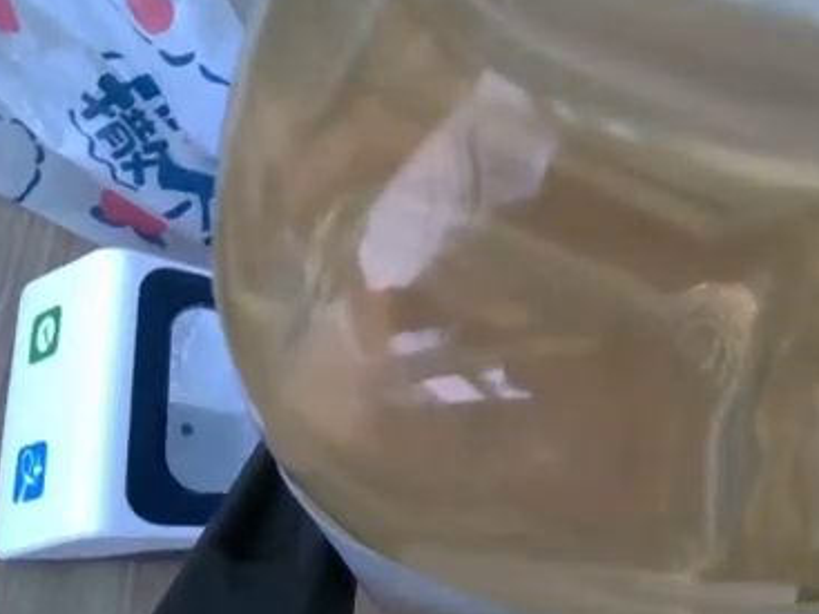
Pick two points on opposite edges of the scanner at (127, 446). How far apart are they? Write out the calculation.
Actual size ≈ 9.4 cm
Endpoints: (114, 557), (151, 256)
Size in pixels = √((151 - 114)² + (557 - 256)²) = 303 px
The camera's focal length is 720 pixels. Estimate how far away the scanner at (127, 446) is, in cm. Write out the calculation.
Distance = focal length × actual size / size in pixels = 720 × 9.4 / 303 = 22.3 cm
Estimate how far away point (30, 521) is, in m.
0.21
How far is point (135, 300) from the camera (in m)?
0.22
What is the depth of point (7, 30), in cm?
22.9
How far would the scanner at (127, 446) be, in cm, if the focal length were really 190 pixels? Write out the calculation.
Distance = focal length × actual size / size in pixels = 190 × 9.4 / 303 = 5.9 cm
